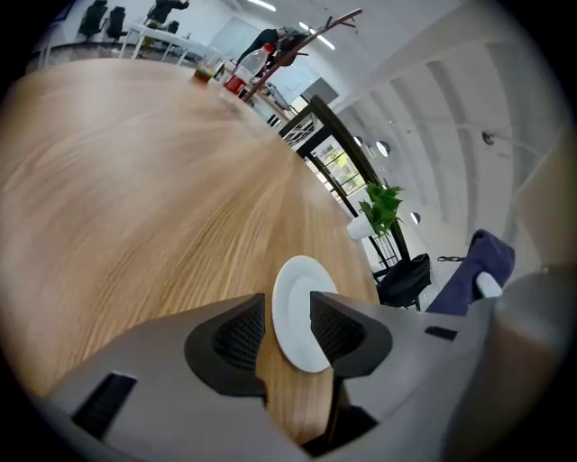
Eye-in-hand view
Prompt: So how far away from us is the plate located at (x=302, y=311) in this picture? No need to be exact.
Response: Maybe 154mm.

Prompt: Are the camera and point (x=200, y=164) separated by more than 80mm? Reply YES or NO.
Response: YES

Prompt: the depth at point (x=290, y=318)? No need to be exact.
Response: I'd estimate 134mm.

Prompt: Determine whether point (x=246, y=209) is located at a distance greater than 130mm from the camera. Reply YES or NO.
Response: YES

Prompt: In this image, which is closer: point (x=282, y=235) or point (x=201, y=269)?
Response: Looks like point (x=201, y=269).

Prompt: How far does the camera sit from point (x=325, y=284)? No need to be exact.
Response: That's 212mm.

